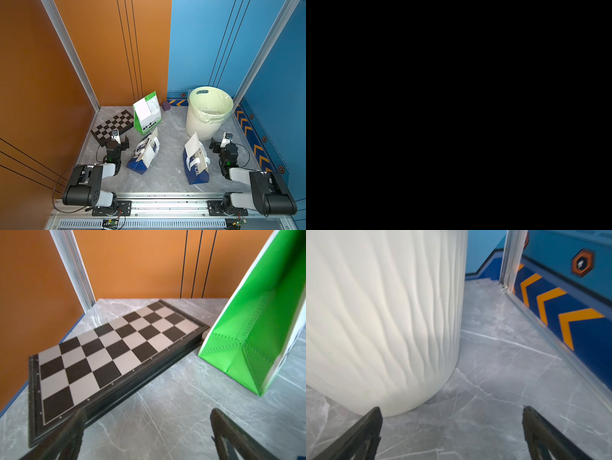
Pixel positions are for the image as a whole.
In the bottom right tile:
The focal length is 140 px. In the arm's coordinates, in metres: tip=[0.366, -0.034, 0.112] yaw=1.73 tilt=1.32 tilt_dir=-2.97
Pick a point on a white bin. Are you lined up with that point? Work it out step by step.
White bin: pixel (352, 307)
Going straight down, the gripper lands at: (457, 453)
Offset right in the image: about -0.055 m
Offset up in the image: about 0.032 m
Image right, in the arm's axes = (cos(yaw), sin(yaw)) = (cos(1.73), sin(1.73)) = (-0.159, 0.987)
Image up, in the arm's axes = (-sin(yaw), cos(yaw)) = (-0.987, -0.159)
Move = offset right * image right + offset up * image up = -0.055 * (-0.159, 0.987) + 0.032 * (-0.987, -0.159) = (-0.023, -0.059) m
Target = tip + move = (0.366, -0.034) + (-0.023, -0.059) = (0.343, -0.093) m
Length of the move = sqrt((-0.023)^2 + (-0.059)^2) = 0.063 m
Lined up (within 0.02 m)? 0.063 >= 0.02, so no
